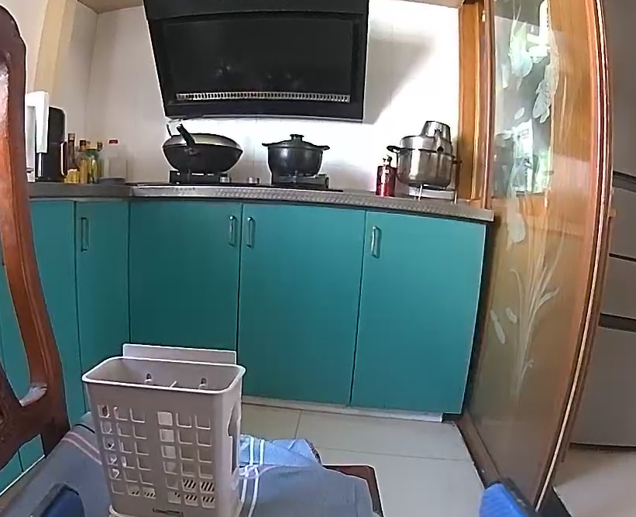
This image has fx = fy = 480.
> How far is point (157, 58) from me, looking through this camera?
Roughly 73 in.
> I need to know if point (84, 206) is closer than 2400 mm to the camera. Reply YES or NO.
YES
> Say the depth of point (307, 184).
It's about 70 in away.
